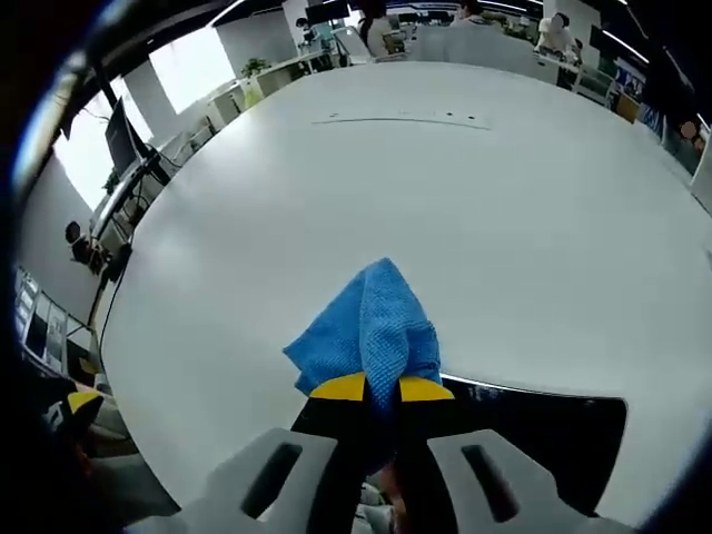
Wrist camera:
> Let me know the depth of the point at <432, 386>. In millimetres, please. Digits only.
89
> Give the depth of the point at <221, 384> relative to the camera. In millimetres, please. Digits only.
151
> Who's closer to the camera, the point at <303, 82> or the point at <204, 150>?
point at <204, 150>
